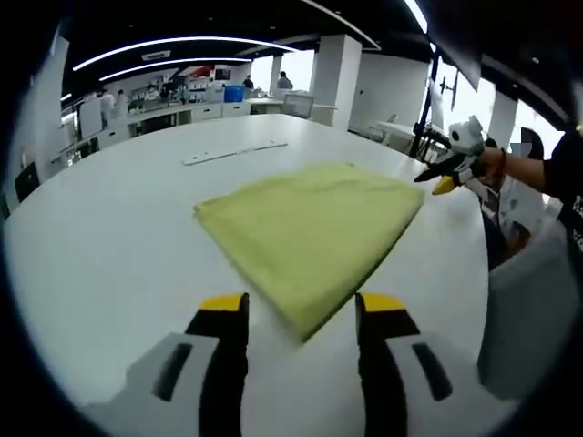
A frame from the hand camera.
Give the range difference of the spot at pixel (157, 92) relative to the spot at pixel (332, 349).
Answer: It's 337.4 cm deeper.
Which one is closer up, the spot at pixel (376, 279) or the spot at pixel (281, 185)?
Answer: The spot at pixel (376, 279) sits closer.
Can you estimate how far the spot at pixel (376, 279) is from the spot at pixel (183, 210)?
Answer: Estimated: 26.3 cm.
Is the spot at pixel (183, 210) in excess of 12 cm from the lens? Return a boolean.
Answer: True
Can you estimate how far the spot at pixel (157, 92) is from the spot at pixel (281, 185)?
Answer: approx 624.8 cm
